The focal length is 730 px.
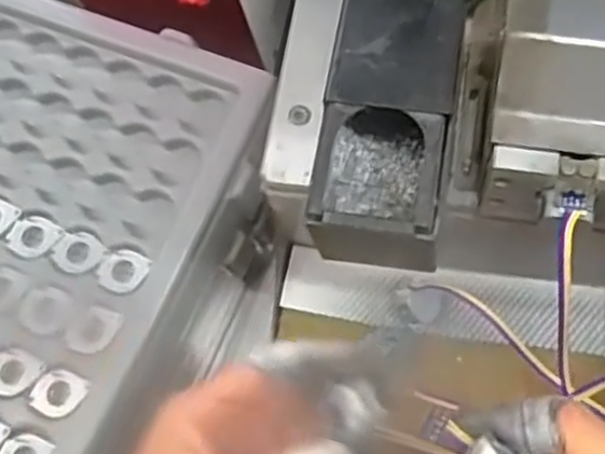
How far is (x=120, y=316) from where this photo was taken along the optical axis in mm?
428

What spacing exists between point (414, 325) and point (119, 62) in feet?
0.835

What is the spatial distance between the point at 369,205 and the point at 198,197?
132mm

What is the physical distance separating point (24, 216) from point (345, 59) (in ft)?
0.809

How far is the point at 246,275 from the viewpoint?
20.95 inches

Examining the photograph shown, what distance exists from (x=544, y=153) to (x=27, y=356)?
305mm

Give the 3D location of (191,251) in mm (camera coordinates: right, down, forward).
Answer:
(-61, 13, 430)

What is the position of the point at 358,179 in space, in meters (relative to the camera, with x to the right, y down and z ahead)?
(0.028, -0.023, 0.349)

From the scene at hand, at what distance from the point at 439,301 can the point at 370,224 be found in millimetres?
163

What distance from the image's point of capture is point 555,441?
9.09 inches

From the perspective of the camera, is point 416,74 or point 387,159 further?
point 387,159

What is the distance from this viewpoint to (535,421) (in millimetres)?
238

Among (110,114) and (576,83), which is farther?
(110,114)

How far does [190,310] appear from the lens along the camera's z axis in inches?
17.84

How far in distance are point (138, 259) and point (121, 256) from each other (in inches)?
0.44

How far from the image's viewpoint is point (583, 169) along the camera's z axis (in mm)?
287

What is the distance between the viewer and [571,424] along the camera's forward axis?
231 mm

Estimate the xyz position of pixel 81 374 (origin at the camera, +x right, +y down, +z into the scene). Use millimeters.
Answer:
(-118, 79, 426)

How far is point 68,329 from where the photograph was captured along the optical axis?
433 mm

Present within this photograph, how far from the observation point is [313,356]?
0.904ft

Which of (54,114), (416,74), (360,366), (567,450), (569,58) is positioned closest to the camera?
(567,450)

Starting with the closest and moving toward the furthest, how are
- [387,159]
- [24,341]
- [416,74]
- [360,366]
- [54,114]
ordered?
[360,366]
[416,74]
[387,159]
[24,341]
[54,114]

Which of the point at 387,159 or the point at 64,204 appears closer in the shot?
the point at 387,159
